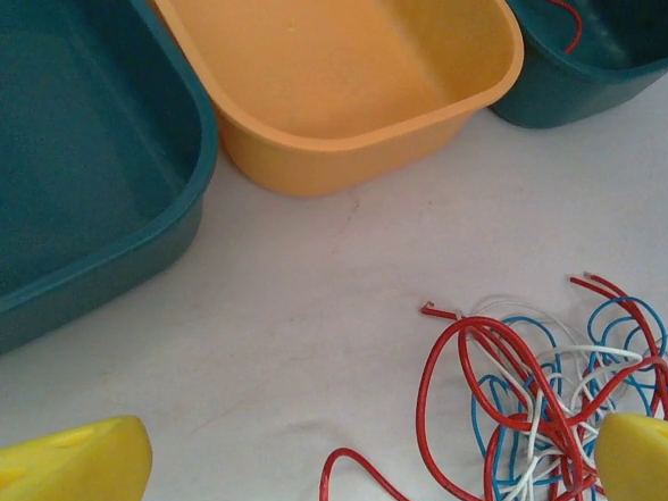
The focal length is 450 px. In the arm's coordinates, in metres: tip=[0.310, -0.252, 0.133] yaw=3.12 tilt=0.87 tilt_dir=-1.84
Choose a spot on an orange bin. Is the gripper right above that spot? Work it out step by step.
Orange bin: pixel (332, 91)
Where the gripper would land: (300, 446)
Error right in the image ≈ 0.009 m
Error up in the image ≈ 0.193 m
Image right, in the arm's axes = (cos(yaw), sin(yaw)) = (cos(3.12), sin(3.12)) = (-1.000, 0.022)
Image up, in the arm's axes = (-sin(yaw), cos(yaw)) = (-0.022, -1.000)
Move = error right × image right + error up × image up = 0.009 × (-1.000, 0.022) + 0.193 × (-0.022, -1.000) = (-0.013, -0.193) m
Target = tip + move = (0.310, -0.252) + (-0.013, -0.193) = (0.297, -0.445) m
Distance to move = √((-0.013)² + (-0.193)²) = 0.193 m
Lined up (within 0.02 m)? 0.193 ≥ 0.02, so no
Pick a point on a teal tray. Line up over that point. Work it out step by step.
Teal tray: pixel (109, 131)
Where the gripper would land: (300, 446)
Error right in the image ≈ -0.102 m
Error up in the image ≈ 0.146 m
Image right, in the arm's axes = (cos(yaw), sin(yaw)) = (cos(3.12), sin(3.12)) = (-1.000, 0.022)
Image up, in the arm's axes = (-sin(yaw), cos(yaw)) = (-0.022, -1.000)
Move = error right × image right + error up × image up = -0.102 × (-1.000, 0.022) + 0.146 × (-0.022, -1.000) = (0.099, -0.148) m
Target = tip + move = (0.310, -0.252) + (0.099, -0.148) = (0.409, -0.400) m
Distance to move = √(0.099² + (-0.148)²) = 0.178 m
Lined up before moving (within 0.02 m)? 0.178 ≥ 0.02, so no
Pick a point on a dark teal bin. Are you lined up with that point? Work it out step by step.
Dark teal bin: pixel (634, 40)
Where the gripper would land: (300, 446)
Error right in the image ≈ 0.229 m
Error up in the image ≈ 0.275 m
Image right, in the arm's axes = (cos(yaw), sin(yaw)) = (cos(3.12), sin(3.12)) = (-1.000, 0.022)
Image up, in the arm's axes = (-sin(yaw), cos(yaw)) = (-0.022, -1.000)
Move = error right × image right + error up × image up = 0.229 × (-1.000, 0.022) + 0.275 × (-0.022, -1.000) = (-0.235, -0.270) m
Target = tip + move = (0.310, -0.252) + (-0.235, -0.270) = (0.075, -0.522) m
Distance to move = √((-0.235)² + (-0.270)²) = 0.358 m
Lined up (within 0.02 m)? 0.358 ≥ 0.02, so no
